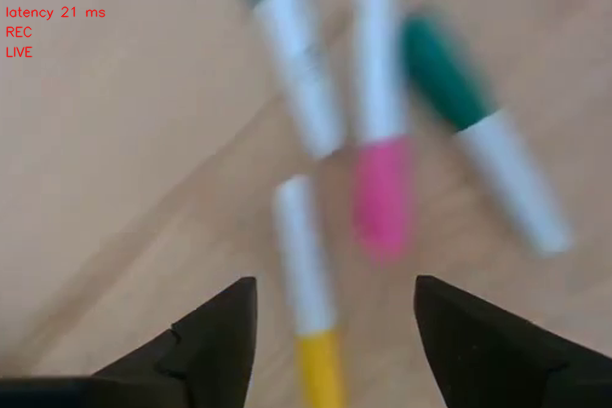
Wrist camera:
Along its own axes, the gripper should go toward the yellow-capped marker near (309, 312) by 0.01 m to the left and 0.02 m down.
